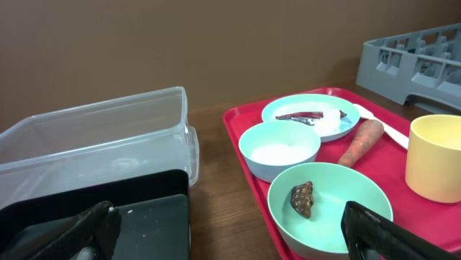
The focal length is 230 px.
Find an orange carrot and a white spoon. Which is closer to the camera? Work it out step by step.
Orange carrot: pixel (370, 131), depth ≈ 36.3 cm
White spoon: pixel (365, 113), depth ≈ 44.9 cm
Comparison: 36.3 < 44.9
Answer: orange carrot
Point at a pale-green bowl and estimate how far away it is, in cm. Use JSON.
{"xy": [312, 237], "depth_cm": 25.8}
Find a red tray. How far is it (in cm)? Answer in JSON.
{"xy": [428, 217], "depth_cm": 26.0}
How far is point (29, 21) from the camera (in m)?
0.459
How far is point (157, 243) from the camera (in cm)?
28.3
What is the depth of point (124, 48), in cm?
51.8
